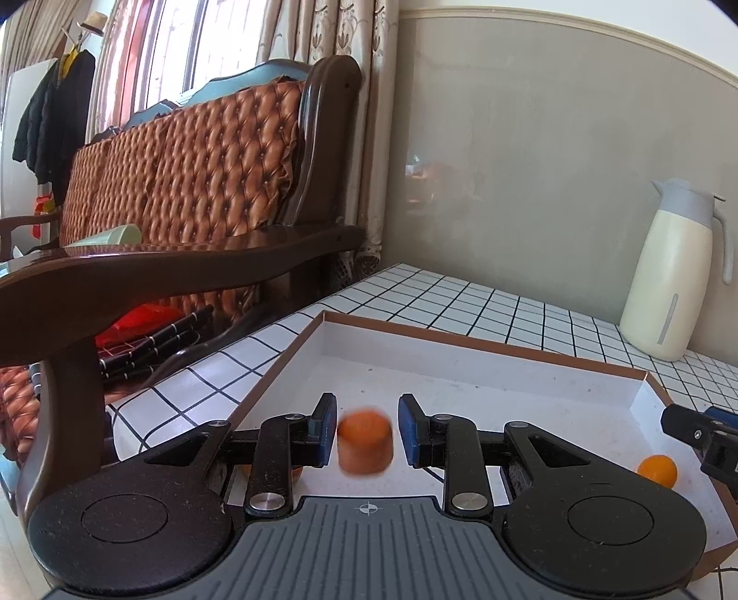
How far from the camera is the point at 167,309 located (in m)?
0.57

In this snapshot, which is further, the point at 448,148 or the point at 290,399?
the point at 448,148

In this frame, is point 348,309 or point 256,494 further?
point 348,309

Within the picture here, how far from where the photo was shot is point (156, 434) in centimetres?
20.1

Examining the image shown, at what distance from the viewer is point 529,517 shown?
52 millimetres

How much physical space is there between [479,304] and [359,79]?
47.5cm

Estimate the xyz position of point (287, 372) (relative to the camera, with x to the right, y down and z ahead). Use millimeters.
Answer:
(-59, 38, 240)

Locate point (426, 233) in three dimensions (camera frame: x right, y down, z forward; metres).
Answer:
(0.112, -0.166, 0.654)

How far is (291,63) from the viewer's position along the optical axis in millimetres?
558

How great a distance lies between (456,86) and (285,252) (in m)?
0.45

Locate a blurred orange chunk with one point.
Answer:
(366,441)

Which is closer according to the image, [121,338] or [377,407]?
[377,407]

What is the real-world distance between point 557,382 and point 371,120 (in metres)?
0.56

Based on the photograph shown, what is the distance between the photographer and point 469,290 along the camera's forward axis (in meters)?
0.56

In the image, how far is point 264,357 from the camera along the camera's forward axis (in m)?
0.31

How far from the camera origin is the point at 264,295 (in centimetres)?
55.7

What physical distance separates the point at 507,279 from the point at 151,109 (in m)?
1.15

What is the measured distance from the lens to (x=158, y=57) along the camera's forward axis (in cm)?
114.1
